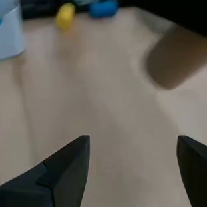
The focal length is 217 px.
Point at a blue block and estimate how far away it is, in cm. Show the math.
Pixel: (102, 9)
Opposite edges: (88, 12), (118, 6)
Apparent size = √((118 − 88)² + (12 − 6)²) = 31 px
Actual size ≈ 7.0 cm
Distance from the camera = focal length × actual size ÷ apparent size = 217 × 7.0 ÷ 31 = 49.0 cm
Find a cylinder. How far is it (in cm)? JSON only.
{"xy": [198, 49], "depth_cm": 10.2}
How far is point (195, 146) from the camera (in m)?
0.088
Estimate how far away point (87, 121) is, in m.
0.301
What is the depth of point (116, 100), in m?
0.331
